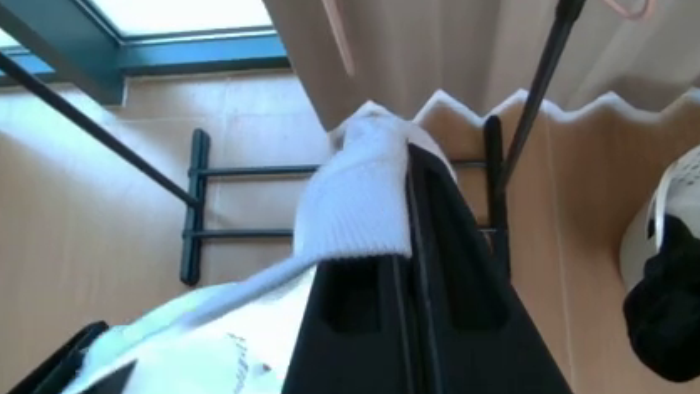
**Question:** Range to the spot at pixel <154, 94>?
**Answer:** 1.54 meters

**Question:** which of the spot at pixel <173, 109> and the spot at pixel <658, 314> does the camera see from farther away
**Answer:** The spot at pixel <173, 109>

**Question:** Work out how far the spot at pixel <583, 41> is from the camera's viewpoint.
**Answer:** 1.06 meters

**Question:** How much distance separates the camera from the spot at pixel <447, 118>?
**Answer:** 1.42 meters

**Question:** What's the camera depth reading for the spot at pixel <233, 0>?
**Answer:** 1.34 meters

